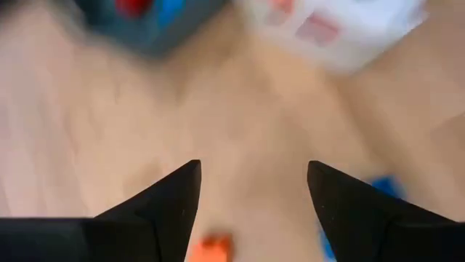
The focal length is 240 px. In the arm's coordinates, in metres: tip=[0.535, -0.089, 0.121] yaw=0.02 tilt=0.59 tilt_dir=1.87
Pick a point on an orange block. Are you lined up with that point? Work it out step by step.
Orange block: at (211, 249)
Where the gripper would land: (268, 180)
Gap right in the image ≈ -0.048 m
Gap up in the image ≈ -0.057 m
Image right, in the arm's axes = (cos(yaw), sin(yaw)) = (cos(0.02), sin(0.02)) = (1.000, 0.020)
Image up, in the arm's axes = (-sin(yaw), cos(yaw)) = (-0.020, 1.000)
Move = gap right * image right + gap up * image up = -0.048 * (1.000, 0.020) + (-0.057) * (-0.020, 1.000) = (-0.047, -0.058) m
Target = tip + move = (0.535, -0.089) + (-0.047, -0.058) = (0.488, -0.147) m
Length of the move = sqrt((-0.047)^2 + (-0.058)^2) = 0.075 m
Lined up (within 0.02 m)? 0.075 >= 0.02, so no
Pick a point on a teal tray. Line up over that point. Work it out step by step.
Teal tray: at (149, 21)
Where the gripper would land: (268, 180)
Gap right in the image ≈ -0.126 m
Gap up in the image ≈ 0.175 m
Image right, in the arm's axes = (cos(yaw), sin(yaw)) = (cos(0.02), sin(0.02)) = (1.000, 0.020)
Image up, in the arm's axes = (-sin(yaw), cos(yaw)) = (-0.020, 1.000)
Move = gap right * image right + gap up * image up = -0.126 * (1.000, 0.020) + 0.175 * (-0.020, 1.000) = (-0.130, 0.172) m
Target = tip + move = (0.535, -0.089) + (-0.130, 0.172) = (0.405, 0.083) m
Length of the move = sqrt((-0.130)^2 + 0.172^2) = 0.216 m
Lined up before the move (within 0.02 m)? 0.216 >= 0.02, so no
